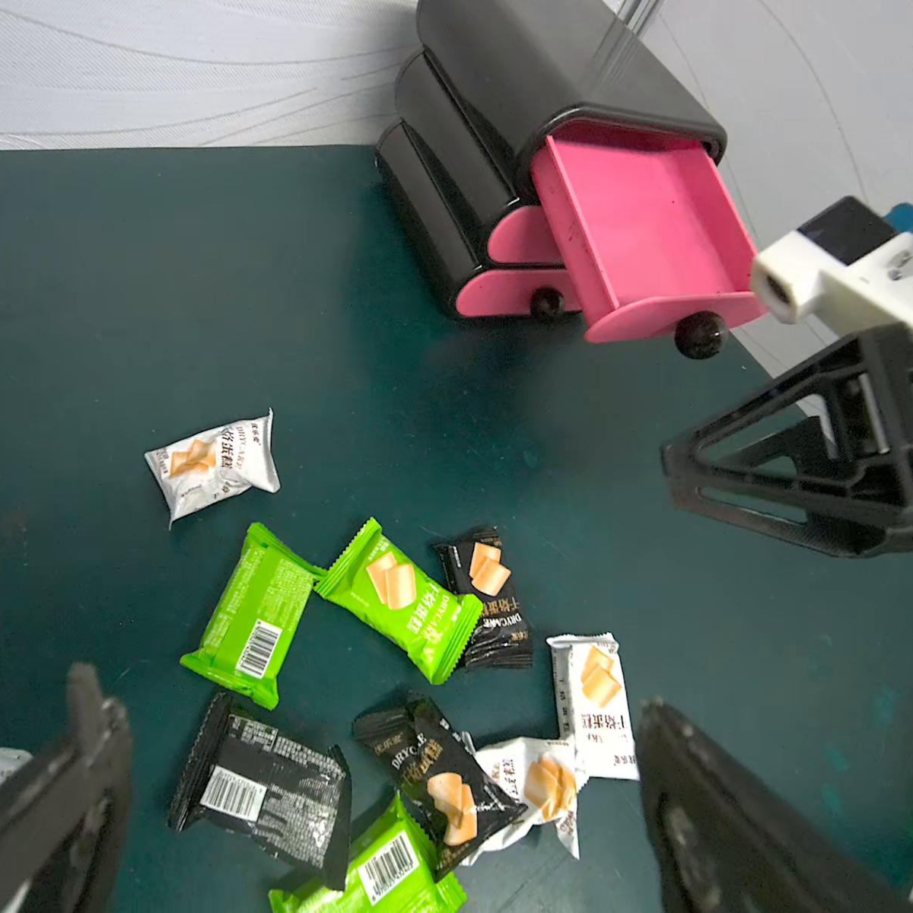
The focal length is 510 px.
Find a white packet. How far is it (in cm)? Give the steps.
Location: (234, 448)
Opposite edges: (161, 486), (270, 451)
Span in pixels = √((270 - 161)² + (486 - 451)²) = 114 px
Physical span ≈ 6.4 cm
Depth = focal length × physical span / span in pixels = 510 × 6.4 / 114 = 28.6 cm
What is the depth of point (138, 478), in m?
0.302
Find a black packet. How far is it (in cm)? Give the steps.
Location: (275, 790)
Opposite edges: (188, 756), (350, 816)
Span in pixels = √((350 - 188)² + (816 - 756)²) = 173 px
Physical span ≈ 7.9 cm
Depth = focal length × physical span / span in pixels = 510 × 7.9 / 173 = 23.3 cm
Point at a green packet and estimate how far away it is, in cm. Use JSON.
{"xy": [239, 654], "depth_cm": 26.0}
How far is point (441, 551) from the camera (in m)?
0.334
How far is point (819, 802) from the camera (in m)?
0.332
